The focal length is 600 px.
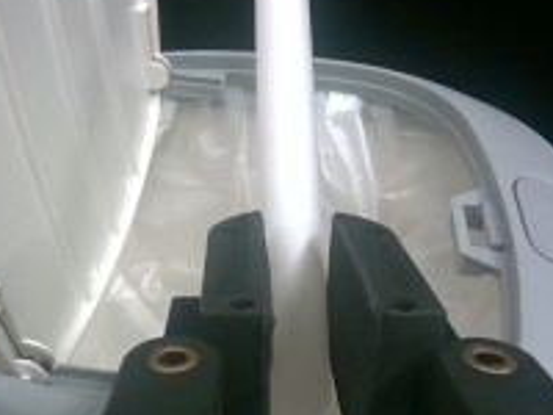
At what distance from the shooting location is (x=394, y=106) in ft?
0.86

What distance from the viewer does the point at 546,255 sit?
181mm

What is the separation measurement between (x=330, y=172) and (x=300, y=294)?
0.556 feet

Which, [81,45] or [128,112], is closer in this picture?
[81,45]

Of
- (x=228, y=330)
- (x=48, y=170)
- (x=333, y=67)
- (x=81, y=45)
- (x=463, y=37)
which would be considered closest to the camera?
(x=228, y=330)

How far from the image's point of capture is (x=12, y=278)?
0.436 ft

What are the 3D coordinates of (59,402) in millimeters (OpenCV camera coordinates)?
(-51, 45, 134)

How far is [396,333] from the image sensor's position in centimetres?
7.6

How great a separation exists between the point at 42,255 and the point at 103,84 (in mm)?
72

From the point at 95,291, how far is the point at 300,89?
0.348 ft

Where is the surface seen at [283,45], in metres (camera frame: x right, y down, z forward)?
(0.001, -0.033, 0.126)

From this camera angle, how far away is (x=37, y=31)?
0.15 metres

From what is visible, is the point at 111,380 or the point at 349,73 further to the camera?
the point at 349,73

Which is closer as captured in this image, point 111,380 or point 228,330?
point 228,330

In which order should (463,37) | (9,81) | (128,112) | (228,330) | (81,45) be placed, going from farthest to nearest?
(463,37) → (128,112) → (81,45) → (9,81) → (228,330)

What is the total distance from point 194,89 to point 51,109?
0.11 metres

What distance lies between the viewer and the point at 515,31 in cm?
124.6

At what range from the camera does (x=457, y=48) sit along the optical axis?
131.8cm

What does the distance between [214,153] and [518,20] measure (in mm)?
1124

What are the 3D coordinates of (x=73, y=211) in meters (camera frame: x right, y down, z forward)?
(-0.059, 0.001, 0.172)

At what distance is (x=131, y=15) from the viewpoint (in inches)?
8.95

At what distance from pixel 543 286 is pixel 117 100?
151mm

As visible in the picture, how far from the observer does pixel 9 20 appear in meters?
0.13
